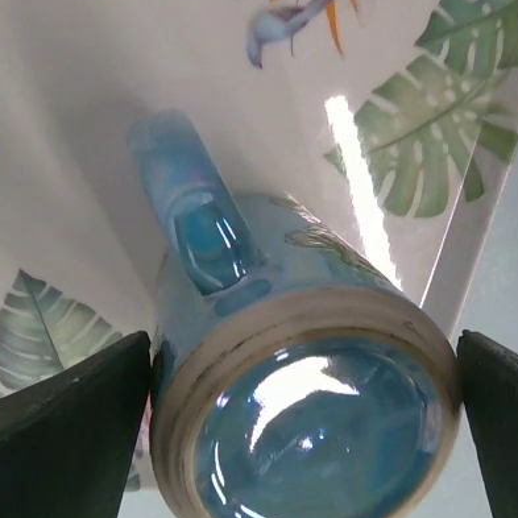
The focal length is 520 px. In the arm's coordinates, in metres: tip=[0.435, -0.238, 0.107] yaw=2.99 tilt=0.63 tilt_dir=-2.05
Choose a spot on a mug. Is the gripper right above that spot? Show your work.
Mug: pixel (303, 425)
Going straight down, the gripper lands at: (303, 345)
Offset right in the picture ≈ -0.007 m
Offset up in the picture ≈ -0.008 m
Picture right, in the arm's axes = (cos(yaw), sin(yaw)) = (cos(2.99), sin(2.99)) = (-0.989, 0.151)
Picture up, in the arm's axes = (-sin(yaw), cos(yaw)) = (-0.151, -0.989)
Move = offset right × picture right + offset up × picture up = -0.007 × (-0.989, 0.151) + (-0.008) × (-0.151, -0.989) = (0.008, 0.007) m
Target = tip + move = (0.435, -0.238) + (0.008, 0.007) = (0.443, -0.231) m
Distance to move = √(0.008² + 0.007²) = 0.011 m
Lined up (within 0.02 m)? 0.011 < 0.02, so yes
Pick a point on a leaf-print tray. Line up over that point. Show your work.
Leaf-print tray: pixel (363, 92)
Going straight down, the gripper lands at: (303, 345)
Offset right in the picture ≈ 0.045 m
Offset up in the picture ≈ 0.075 m
Picture right, in the arm's axes = (cos(yaw), sin(yaw)) = (cos(2.99), sin(2.99)) = (-0.989, 0.151)
Picture up, in the arm's axes = (-sin(yaw), cos(yaw)) = (-0.151, -0.989)
Move = offset right × picture right + offset up × picture up = 0.045 × (-0.989, 0.151) + 0.075 × (-0.151, -0.989) = (-0.056, -0.067) m
Target = tip + move = (0.435, -0.238) + (-0.056, -0.067) = (0.379, -0.305) m
Distance to move = √((-0.056)² + (-0.067)²) = 0.087 m
Lined up before the move (within 0.02 m)? 0.087 ≥ 0.02, so no
